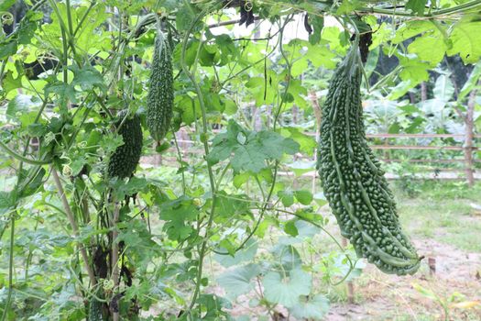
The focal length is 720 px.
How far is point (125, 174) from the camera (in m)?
1.234
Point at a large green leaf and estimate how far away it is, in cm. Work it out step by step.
Position in the image: (249, 148)
Edges: (213, 148), (298, 148)
Size in pixels = 298 - 213 = 85 px
Actual size ≈ 13.1 cm
Depth = focal length * actual size / size in pixels = 720 * 13.1 / 85 = 111.0 cm
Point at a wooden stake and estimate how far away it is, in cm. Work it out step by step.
Position in the image: (73, 226)
Edges: (52, 168), (94, 284)
Size in pixels = sqrt((94 - 52)^2 + (284 - 168)^2) = 123 px
Actual size ≈ 22.3 cm
Depth = focal length * actual size / size in pixels = 720 * 22.3 / 123 = 130.5 cm
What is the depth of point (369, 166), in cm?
102.0
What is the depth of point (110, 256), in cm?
131.4
